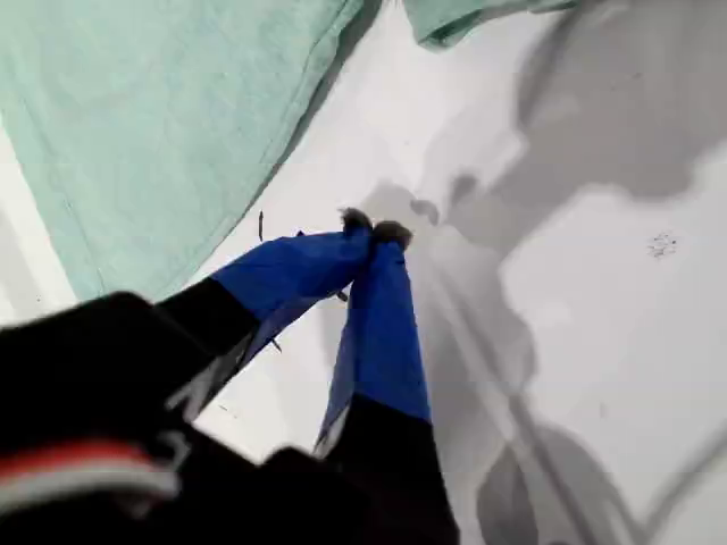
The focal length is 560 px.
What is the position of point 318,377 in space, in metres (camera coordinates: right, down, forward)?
(-0.015, 0.038, 0.204)

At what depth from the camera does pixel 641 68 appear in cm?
13.7

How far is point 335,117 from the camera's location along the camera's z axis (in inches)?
7.26

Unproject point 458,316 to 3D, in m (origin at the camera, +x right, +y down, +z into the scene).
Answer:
(0.030, 0.013, 0.171)

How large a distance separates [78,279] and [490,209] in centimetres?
21.2

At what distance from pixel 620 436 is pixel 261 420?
13.1cm

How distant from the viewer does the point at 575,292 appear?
0.497 feet

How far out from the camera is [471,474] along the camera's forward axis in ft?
0.576

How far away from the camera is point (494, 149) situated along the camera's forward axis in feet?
0.518

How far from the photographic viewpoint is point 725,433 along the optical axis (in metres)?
0.137

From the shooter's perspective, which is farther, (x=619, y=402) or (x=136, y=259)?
(x=136, y=259)

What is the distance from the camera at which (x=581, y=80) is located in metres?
0.144

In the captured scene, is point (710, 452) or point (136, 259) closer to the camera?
point (710, 452)

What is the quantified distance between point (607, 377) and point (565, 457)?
27mm

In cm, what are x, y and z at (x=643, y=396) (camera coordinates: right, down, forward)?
(7.4, 3.2, 14.6)

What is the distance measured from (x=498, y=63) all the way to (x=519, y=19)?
0.038 feet

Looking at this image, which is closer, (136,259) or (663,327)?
(663,327)

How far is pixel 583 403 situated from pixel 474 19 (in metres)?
0.111

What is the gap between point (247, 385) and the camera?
0.223 meters

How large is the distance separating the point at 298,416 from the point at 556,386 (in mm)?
97

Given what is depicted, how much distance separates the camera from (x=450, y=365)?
175mm
